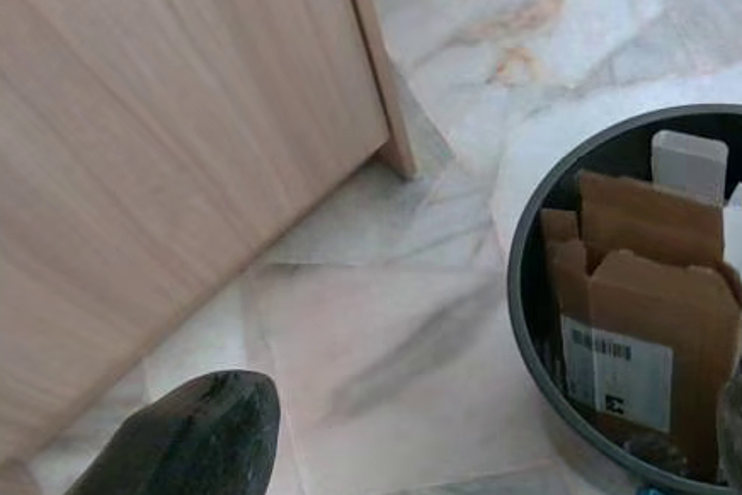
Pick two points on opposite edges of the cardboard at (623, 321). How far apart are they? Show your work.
Real span ≈ 13.5 cm
Opposite edges: (559, 311), (737, 340)
Span in the image = √((737 − 559)² + (340 − 311)²) = 180 px
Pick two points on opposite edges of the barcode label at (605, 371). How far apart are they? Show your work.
Real span ≈ 9.0 cm
Opposite edges: (565, 359), (671, 391)
Span in the image = √((671 − 565)² + (391 − 359)²) = 111 px
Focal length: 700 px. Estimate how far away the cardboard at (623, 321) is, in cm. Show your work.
Depth = focal length × real span ÷ span in the image = 700 × 13.5 ÷ 180 = 52.5 cm
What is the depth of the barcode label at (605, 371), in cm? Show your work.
Depth = focal length × real span ÷ span in the image = 700 × 9.0 ÷ 111 = 56.8 cm
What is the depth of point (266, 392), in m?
0.10
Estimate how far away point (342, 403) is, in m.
0.77
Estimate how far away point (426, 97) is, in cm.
89.2
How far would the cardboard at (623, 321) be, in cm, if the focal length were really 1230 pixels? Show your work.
Depth = focal length × real span ÷ span in the image = 1230 × 13.5 ÷ 180 = 92.2 cm
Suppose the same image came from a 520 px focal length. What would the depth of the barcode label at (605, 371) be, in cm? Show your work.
Depth = focal length × real span ÷ span in the image = 520 × 9.0 ÷ 111 = 42.2 cm
